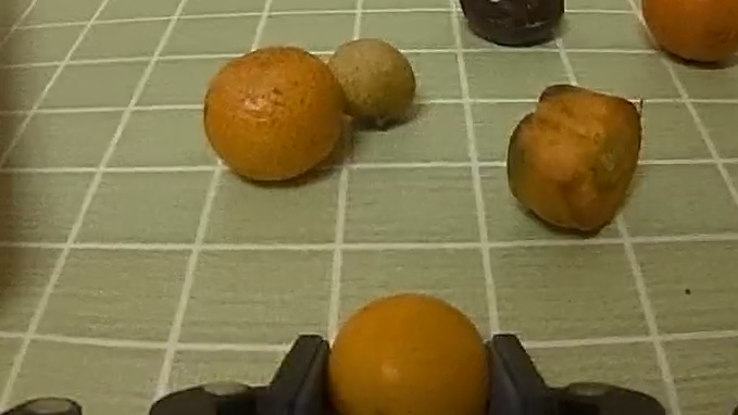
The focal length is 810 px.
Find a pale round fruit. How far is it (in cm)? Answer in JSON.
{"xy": [374, 77], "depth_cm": 24.1}
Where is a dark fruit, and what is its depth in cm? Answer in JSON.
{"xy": [510, 1], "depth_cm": 28.9}
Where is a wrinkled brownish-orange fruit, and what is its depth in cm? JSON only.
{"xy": [574, 158], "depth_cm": 19.7}
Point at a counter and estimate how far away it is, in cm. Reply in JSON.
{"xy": [212, 275], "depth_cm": 20.1}
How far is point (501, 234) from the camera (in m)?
0.21
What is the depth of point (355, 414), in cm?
13.9
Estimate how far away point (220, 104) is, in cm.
21.6
